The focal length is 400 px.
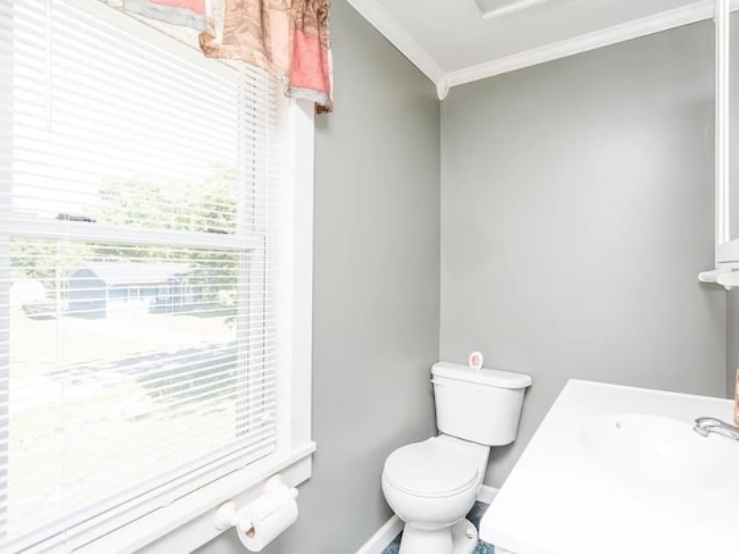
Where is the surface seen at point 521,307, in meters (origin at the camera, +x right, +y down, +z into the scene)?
(0.80, 0.16, 2.08)

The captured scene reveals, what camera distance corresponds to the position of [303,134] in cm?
138

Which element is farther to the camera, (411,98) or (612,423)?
(411,98)

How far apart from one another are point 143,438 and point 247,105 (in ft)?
3.31

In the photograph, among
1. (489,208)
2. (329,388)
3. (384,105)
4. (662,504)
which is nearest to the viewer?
(662,504)

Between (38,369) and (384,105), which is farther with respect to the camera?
(384,105)

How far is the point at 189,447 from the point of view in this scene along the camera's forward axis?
1.14 metres

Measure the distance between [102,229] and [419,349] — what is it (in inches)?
61.8

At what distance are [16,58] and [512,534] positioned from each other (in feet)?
4.28

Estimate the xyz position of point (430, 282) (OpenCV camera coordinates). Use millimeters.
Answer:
(341, 29, 2220)

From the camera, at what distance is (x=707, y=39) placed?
5.49ft

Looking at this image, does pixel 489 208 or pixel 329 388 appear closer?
pixel 329 388

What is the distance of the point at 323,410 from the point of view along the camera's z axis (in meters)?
1.52

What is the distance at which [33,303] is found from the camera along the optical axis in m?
0.84

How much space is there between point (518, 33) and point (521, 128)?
437mm

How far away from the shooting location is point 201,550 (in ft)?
3.59

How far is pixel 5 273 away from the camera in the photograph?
0.80 meters

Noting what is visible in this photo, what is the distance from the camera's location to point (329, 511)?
1548 millimetres

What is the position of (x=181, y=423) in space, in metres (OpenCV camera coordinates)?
(-0.52, 0.41, 1.12)

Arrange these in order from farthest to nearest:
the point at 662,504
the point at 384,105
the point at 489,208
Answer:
the point at 489,208 → the point at 384,105 → the point at 662,504

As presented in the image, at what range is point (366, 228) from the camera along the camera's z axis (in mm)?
1738

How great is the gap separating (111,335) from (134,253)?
21 centimetres

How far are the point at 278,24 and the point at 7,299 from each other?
1.00 m
